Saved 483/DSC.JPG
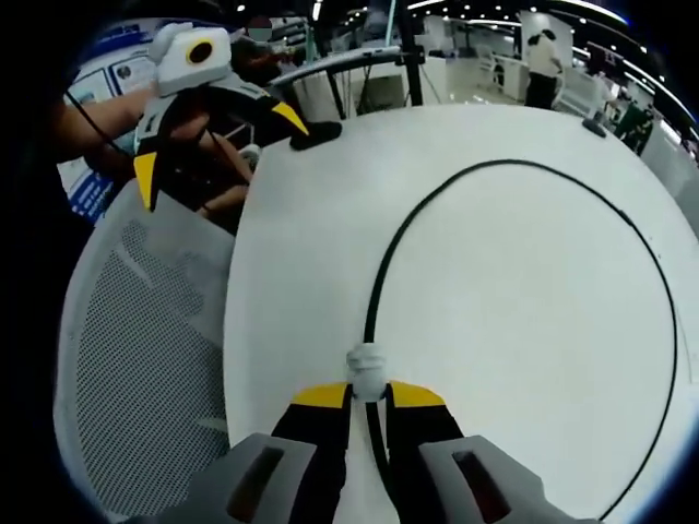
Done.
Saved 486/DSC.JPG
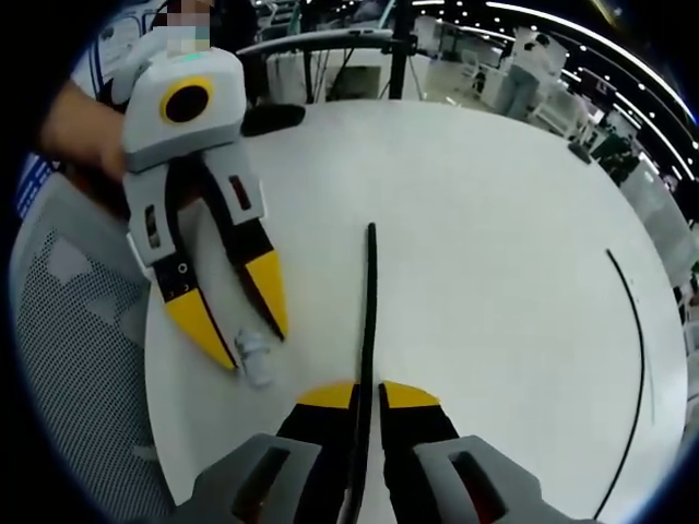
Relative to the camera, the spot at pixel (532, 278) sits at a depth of 16.2 cm.
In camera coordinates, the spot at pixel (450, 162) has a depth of 24.0 cm.
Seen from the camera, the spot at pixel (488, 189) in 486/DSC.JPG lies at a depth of 22.0 cm.
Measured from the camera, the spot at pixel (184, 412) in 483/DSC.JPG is 14.3 cm away.
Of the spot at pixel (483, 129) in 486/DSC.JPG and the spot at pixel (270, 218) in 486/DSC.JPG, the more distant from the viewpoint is the spot at pixel (483, 129) in 486/DSC.JPG.
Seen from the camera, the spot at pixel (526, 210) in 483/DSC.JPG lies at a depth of 20.2 cm.
